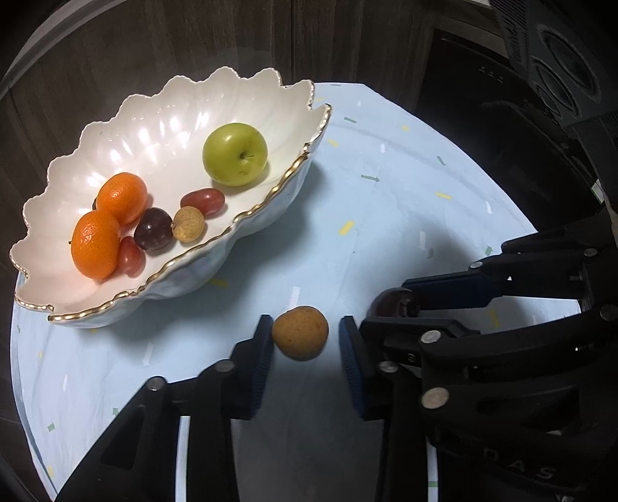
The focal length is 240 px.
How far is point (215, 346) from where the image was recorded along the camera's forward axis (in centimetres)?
11.8

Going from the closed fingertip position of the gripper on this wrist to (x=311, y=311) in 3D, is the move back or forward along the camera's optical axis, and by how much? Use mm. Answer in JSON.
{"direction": "back", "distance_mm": 22}

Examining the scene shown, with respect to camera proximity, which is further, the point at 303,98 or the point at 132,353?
the point at 303,98

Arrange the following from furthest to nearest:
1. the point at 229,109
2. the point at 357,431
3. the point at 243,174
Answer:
the point at 229,109 > the point at 243,174 > the point at 357,431

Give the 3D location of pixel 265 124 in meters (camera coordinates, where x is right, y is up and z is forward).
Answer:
(-0.038, 0.129, 0.192)

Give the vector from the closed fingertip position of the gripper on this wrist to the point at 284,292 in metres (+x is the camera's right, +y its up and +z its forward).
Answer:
(-0.012, 0.018, 0.005)

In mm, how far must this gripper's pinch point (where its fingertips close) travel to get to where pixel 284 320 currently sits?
29

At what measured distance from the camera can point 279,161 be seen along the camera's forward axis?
0.166 meters

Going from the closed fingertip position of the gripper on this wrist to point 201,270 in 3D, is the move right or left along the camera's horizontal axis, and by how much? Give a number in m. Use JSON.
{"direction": "left", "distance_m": 0.041}

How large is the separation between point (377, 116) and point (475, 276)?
241mm

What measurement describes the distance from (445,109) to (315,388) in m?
0.734

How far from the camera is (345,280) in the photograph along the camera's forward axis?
13.9 cm

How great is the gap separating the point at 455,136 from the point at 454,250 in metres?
0.591

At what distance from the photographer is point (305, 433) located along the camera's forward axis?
95 mm

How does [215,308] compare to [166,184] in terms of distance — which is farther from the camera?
[166,184]

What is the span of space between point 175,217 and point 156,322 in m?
0.066

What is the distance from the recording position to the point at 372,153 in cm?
20.3

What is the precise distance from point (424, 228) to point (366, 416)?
0.138 meters

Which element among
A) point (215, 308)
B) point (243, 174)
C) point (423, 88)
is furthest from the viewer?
point (423, 88)

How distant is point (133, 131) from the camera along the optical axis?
0.187 meters

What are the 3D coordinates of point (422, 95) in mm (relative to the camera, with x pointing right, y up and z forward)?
(348, 500, 517)

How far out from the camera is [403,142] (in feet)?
0.704

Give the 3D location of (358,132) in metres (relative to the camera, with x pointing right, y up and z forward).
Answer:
(0.056, 0.141, 0.224)

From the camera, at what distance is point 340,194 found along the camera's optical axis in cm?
17.5

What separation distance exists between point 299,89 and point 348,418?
23.0 cm

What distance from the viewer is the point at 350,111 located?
25.1 cm

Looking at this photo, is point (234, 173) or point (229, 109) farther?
point (229, 109)
